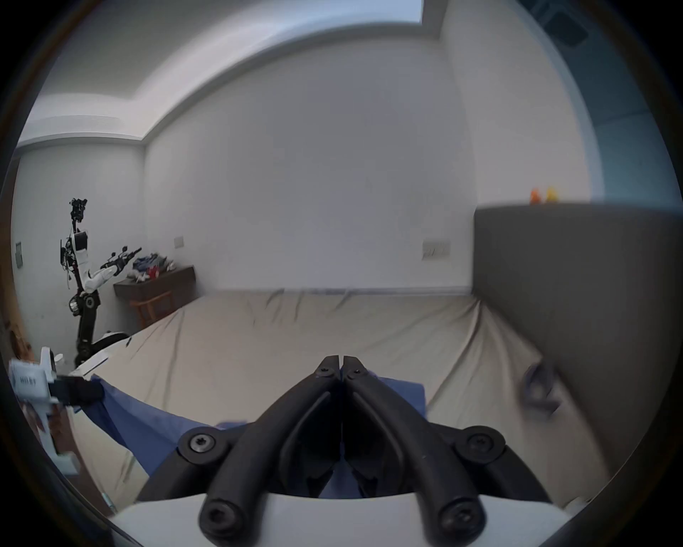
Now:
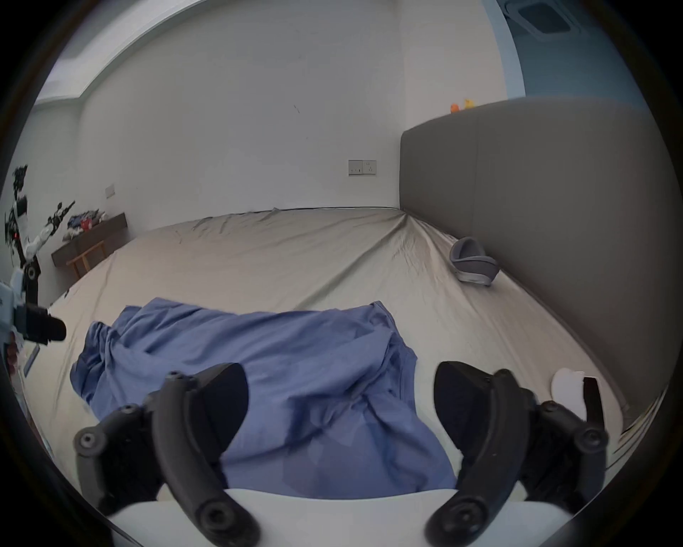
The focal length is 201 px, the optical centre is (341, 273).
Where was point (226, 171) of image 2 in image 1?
[299, 247]
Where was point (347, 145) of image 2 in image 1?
[420, 226]
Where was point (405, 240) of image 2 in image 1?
[480, 357]
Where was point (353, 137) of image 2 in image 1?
[426, 217]
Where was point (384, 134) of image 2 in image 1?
[457, 212]
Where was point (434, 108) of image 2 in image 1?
[509, 188]
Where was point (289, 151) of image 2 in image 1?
[363, 232]
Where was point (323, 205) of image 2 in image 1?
[396, 288]
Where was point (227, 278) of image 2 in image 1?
hidden
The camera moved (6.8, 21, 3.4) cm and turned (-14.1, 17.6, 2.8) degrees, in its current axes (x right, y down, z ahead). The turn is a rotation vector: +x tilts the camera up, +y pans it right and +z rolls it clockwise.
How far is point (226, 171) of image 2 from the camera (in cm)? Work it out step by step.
Same point in image 1: (299, 247)
Lens distortion: too large to triangulate
Depth ≈ 104.6 cm
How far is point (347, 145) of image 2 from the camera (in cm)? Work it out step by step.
Same point in image 1: (420, 226)
Lens distortion: too large to triangulate
Depth ≈ 106.0 cm
